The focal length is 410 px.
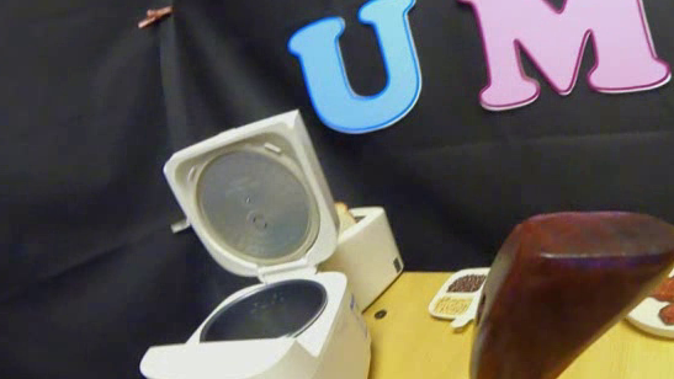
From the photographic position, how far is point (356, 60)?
0.822 metres

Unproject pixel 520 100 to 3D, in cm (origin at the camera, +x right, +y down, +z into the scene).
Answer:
(32.5, -19.2, 65.2)

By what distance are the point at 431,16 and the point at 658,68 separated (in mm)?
446

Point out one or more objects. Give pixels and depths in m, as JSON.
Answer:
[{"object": "wooden spoon", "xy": [562, 305], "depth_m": 0.060}]

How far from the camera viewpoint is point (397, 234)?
35.67 inches

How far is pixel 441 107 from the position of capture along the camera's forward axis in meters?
0.747

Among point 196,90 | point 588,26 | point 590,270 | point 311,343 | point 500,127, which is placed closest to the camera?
point 590,270

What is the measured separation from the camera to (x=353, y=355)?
17.78 inches

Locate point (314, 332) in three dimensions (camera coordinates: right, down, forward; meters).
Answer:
(-0.035, 0.170, 0.406)

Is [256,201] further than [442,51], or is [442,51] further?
[442,51]

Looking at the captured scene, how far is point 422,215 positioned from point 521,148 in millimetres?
280

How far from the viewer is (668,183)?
523 millimetres

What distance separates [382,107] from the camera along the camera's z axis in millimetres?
818

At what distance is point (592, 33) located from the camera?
540 mm

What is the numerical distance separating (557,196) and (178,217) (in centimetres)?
109.0

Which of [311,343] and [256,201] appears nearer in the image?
[311,343]

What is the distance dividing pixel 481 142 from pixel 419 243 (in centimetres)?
30.2

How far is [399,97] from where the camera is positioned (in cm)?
79.0
